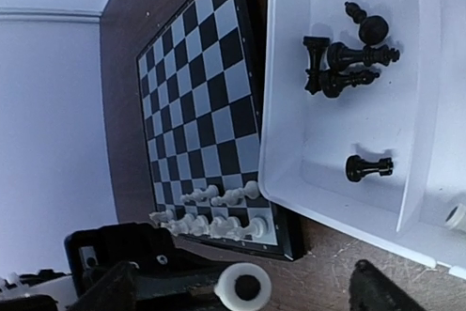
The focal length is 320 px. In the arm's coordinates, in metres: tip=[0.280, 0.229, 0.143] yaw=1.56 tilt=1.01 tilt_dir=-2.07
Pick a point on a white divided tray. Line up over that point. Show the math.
White divided tray: at (450, 109)
Spot straight below the gripper: (399, 209)
Offset right in the picture ~ 0.019 m
Offset up in the picture ~ 0.053 m
Picture right, in the arm's axes = (cos(yaw), sin(yaw)) = (cos(1.56), sin(1.56)) = (0.011, 1.000)
Picture up, in the arm's axes = (-sin(yaw), cos(yaw)) = (-1.000, 0.011)
Move = offset right * picture right + offset up * picture up = 0.019 * (0.011, 1.000) + 0.053 * (-1.000, 0.011) = (-0.053, 0.020) m
New position = tip + move = (0.280, 0.229) + (-0.053, 0.020) = (0.227, 0.249) m
Distance to move = sqrt((-0.053)**2 + 0.020**2) = 0.057 m
Already lined up (within 0.02 m)? 0.057 >= 0.02, so no
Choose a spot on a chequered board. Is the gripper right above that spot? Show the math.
Chequered board: at (197, 69)
Spot straight below the gripper: (399, 209)
Offset right in the picture ~ -0.224 m
Offset up in the picture ~ 0.100 m
Picture right, in the arm's axes = (cos(yaw), sin(yaw)) = (cos(1.56), sin(1.56)) = (0.011, 1.000)
Picture up, in the arm's axes = (-sin(yaw), cos(yaw)) = (-1.000, 0.011)
Move = offset right * picture right + offset up * picture up = -0.224 * (0.011, 1.000) + 0.100 * (-1.000, 0.011) = (-0.102, -0.223) m
New position = tip + move = (0.280, 0.229) + (-0.102, -0.223) = (0.178, 0.006) m
Distance to move = sqrt((-0.102)**2 + (-0.223)**2) = 0.245 m
Lined up (within 0.02 m)? 0.245 >= 0.02, so no
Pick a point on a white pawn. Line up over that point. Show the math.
White pawn: at (232, 197)
Spot straight below the gripper: (399, 209)
Offset right in the picture ~ -0.160 m
Offset up in the picture ~ -0.024 m (measured parallel to the ground, though from here the point appears above the landing spot)
Picture right, in the arm's axes = (cos(yaw), sin(yaw)) = (cos(1.56), sin(1.56)) = (0.011, 1.000)
Picture up, in the arm's axes = (-sin(yaw), cos(yaw)) = (-1.000, 0.011)
Move = offset right * picture right + offset up * picture up = -0.160 * (0.011, 1.000) + (-0.024) * (-1.000, 0.011) = (0.022, -0.160) m
New position = tip + move = (0.280, 0.229) + (0.022, -0.160) = (0.302, 0.069) m
Distance to move = sqrt(0.022**2 + (-0.160)**2) = 0.162 m
Already lined up (within 0.02 m)? 0.162 >= 0.02, so no
